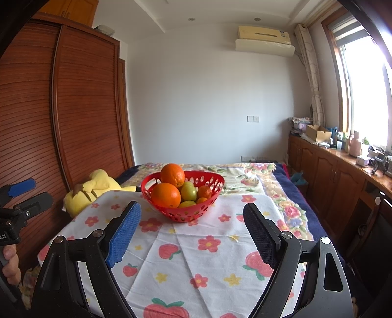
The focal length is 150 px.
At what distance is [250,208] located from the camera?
10.1 centimetres

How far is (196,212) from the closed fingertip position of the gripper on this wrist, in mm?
250

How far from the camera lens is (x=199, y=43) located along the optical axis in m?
1.73

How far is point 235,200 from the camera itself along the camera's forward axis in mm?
491

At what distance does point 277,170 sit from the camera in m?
1.28

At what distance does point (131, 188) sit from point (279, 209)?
948 millimetres

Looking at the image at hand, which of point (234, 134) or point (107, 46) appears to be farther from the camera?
point (234, 134)

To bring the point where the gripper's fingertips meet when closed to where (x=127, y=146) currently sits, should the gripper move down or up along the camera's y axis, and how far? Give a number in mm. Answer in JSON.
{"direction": "up", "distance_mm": 192}

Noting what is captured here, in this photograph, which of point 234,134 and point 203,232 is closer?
point 203,232

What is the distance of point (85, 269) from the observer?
21.4 cm

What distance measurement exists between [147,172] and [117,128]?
1.683ft

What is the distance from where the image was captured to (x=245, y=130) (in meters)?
2.06

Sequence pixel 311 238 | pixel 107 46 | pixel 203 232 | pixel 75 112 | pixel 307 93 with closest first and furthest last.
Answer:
pixel 203 232 < pixel 311 238 < pixel 75 112 < pixel 107 46 < pixel 307 93

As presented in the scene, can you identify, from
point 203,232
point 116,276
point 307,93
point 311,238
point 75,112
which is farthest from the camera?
point 307,93

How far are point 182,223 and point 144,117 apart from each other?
2.21 meters

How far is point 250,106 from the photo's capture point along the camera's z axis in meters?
1.93

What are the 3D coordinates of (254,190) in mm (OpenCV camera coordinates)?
(454, 212, 1026)

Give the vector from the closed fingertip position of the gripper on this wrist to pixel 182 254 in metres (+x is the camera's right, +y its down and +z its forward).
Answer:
(-0.021, 0.174, 0.167)

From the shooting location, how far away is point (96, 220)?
0.40 m

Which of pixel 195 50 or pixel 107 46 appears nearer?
pixel 107 46

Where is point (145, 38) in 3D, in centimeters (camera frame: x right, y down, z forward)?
(-77.2, -206.1, 181.2)

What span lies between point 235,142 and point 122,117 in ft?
5.09

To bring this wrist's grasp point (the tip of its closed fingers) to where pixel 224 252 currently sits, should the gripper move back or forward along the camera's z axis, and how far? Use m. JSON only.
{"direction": "forward", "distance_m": 0.165}

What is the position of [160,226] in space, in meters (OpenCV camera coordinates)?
(-0.089, 0.182, 0.394)

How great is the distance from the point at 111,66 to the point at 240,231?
1547 mm

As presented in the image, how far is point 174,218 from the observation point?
392mm

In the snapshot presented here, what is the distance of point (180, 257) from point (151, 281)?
90mm
